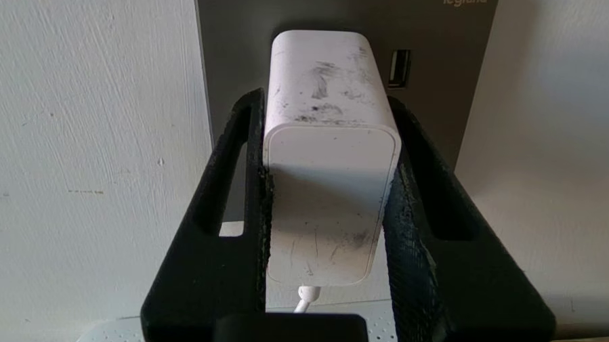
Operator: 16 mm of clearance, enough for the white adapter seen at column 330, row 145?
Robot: no
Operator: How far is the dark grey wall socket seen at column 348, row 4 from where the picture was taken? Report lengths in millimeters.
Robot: 126 mm
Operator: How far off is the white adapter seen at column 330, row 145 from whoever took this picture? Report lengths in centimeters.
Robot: 9.5 cm
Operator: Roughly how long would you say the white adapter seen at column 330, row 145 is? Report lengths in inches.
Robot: 2.8 in
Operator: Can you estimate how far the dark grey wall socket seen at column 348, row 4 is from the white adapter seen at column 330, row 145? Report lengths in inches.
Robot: 2.0 in
